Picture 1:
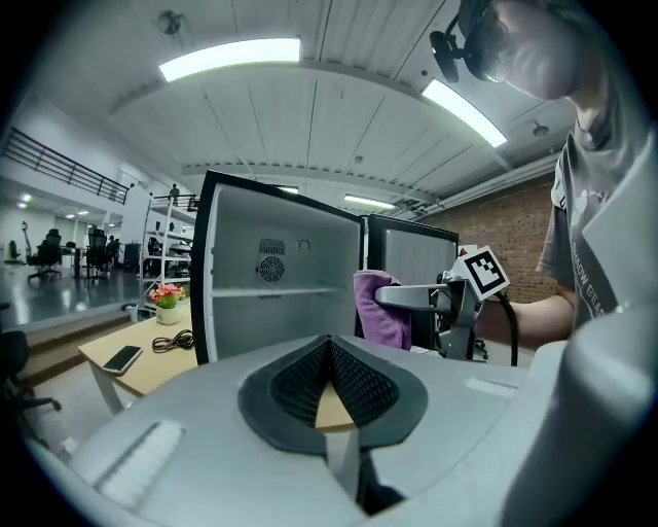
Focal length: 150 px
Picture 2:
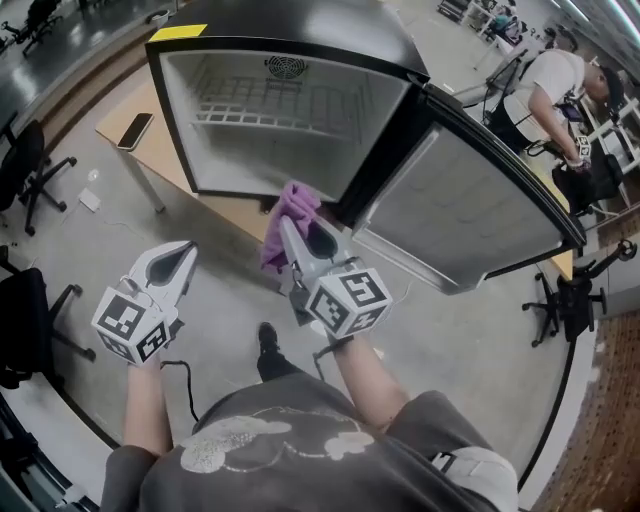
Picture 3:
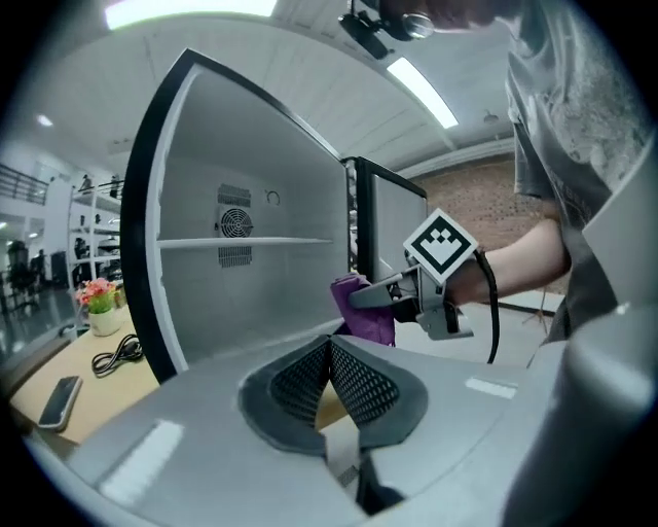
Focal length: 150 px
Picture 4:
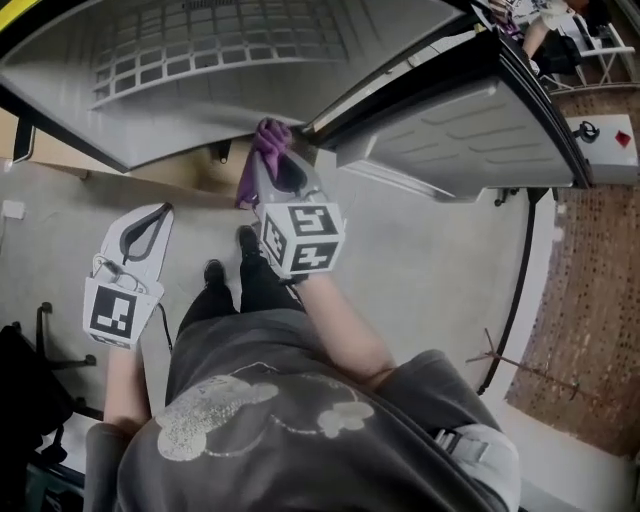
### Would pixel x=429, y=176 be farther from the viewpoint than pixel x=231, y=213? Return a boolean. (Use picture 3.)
true

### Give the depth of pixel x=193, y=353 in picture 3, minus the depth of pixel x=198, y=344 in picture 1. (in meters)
0.041m

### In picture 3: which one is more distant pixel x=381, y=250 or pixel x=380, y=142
pixel x=380, y=142

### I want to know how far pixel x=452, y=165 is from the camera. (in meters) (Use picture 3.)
~2.049m

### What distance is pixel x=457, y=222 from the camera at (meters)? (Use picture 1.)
~2.655m

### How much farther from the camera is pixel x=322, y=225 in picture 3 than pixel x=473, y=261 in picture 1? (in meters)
0.254m

